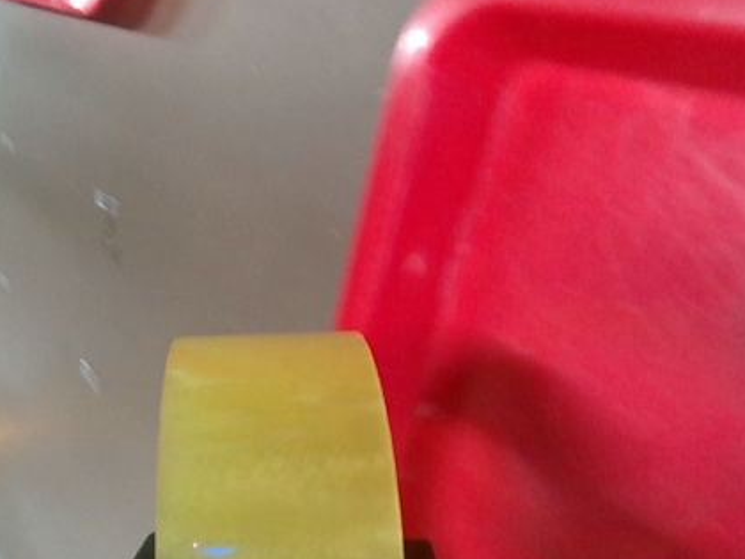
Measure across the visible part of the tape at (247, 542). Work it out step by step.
Physical size ≈ 4.6 cm
Edges: (156, 546), (399, 538)
Size in the image = √((399 - 156)² + (546 - 538)²) = 243 px
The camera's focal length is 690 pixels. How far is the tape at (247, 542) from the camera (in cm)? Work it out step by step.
Distance from the camera = focal length · physical size / size in the image = 690 · 4.6 / 243 = 13.1 cm
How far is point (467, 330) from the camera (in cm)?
24.2
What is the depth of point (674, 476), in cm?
19.3
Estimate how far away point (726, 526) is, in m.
0.183
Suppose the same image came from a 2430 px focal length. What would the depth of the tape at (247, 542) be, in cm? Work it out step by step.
Distance from the camera = focal length · physical size / size in the image = 2430 · 4.6 / 243 = 46.0 cm
